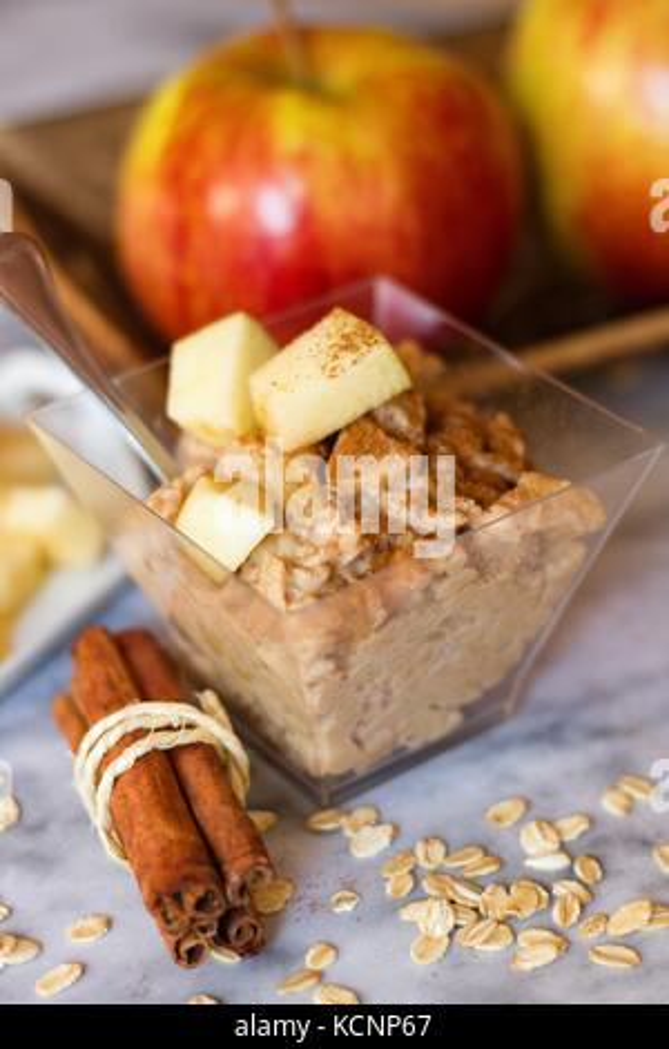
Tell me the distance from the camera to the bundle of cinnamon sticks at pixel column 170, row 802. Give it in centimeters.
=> 38.1 centimeters
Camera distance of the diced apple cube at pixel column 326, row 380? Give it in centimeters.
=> 38.8 centimeters
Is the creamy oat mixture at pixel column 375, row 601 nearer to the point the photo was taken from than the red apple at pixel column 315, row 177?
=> Yes
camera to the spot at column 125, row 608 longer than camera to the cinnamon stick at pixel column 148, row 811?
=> Yes
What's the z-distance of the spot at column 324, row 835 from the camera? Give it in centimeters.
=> 40.1 centimeters
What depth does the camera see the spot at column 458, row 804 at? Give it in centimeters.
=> 40.6 centimeters
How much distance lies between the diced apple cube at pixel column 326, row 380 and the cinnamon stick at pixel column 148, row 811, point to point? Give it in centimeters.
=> 7.4 centimeters
